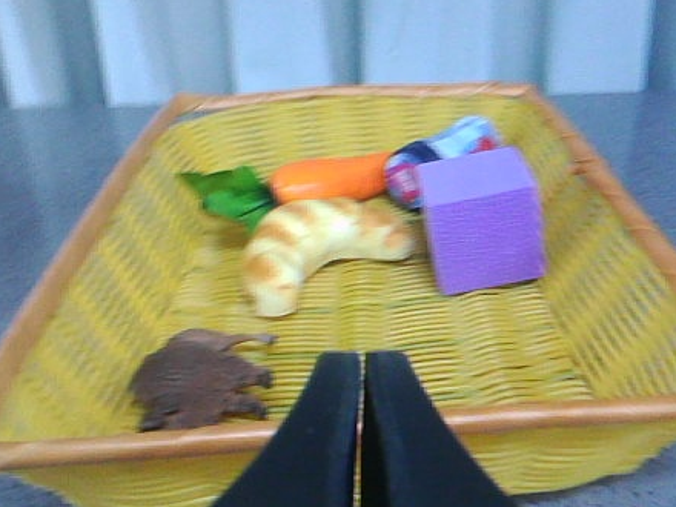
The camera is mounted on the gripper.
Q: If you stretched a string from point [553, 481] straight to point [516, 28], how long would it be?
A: 52.8 centimetres
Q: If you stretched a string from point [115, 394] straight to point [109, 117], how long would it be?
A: 43.0 centimetres
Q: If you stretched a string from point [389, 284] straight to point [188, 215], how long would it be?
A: 14.6 centimetres
